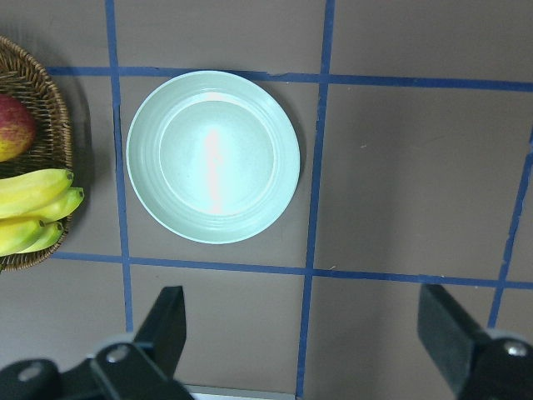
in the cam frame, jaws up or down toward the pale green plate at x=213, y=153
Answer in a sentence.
To point right at the pale green plate at x=213, y=153, the image-frame shift for the gripper is up.

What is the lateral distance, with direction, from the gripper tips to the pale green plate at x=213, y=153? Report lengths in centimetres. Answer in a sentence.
Seen from the wrist camera, the pale green plate at x=213, y=153 is offset from the fingertips by 8.8 centimeters to the left.

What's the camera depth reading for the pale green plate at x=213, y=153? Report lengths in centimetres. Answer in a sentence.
The distance from the camera to the pale green plate at x=213, y=153 is 45.5 centimeters.

